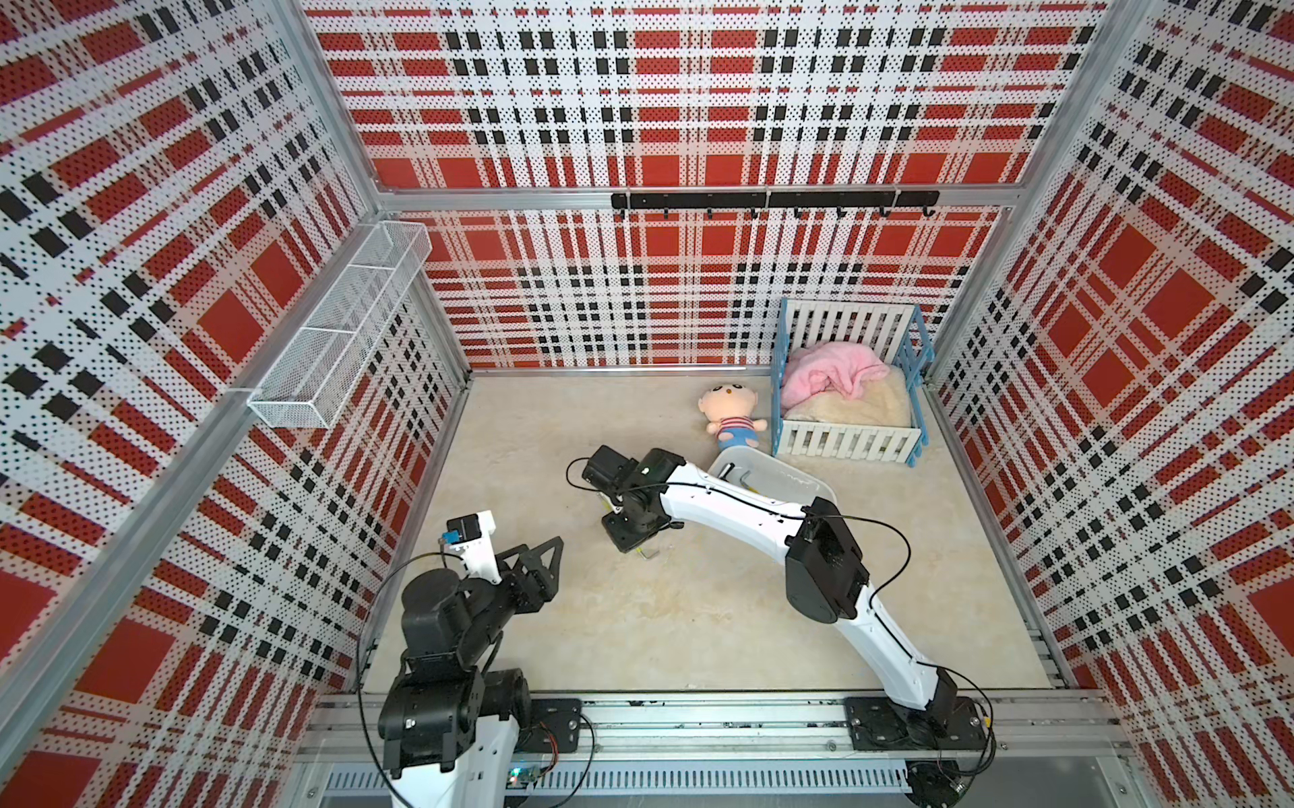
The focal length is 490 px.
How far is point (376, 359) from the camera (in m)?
0.943
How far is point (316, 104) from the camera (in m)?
0.775
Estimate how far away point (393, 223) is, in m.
0.930
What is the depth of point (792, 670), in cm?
81.0
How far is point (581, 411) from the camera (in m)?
1.152
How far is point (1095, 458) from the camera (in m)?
0.790
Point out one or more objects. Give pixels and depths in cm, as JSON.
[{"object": "blue white toy crib", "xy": [848, 378], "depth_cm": 101.5}, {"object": "cream fluffy blanket", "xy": [886, 402], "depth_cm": 105.9}, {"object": "white wire mesh shelf", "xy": [306, 386], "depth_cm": 69.5}, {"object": "pink fleece blanket", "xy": [813, 366], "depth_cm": 101.9}, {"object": "plush doll pink head", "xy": [728, 408], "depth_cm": 106.8}, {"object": "aluminium base rail", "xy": [590, 752], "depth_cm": 72.2}]
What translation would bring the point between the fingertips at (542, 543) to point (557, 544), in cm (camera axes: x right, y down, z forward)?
2.8, -0.6, -2.8
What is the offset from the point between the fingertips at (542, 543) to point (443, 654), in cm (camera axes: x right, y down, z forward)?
-4.4, 6.0, -20.7
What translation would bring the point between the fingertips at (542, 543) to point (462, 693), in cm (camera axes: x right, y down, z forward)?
-2.1, 9.5, -21.5
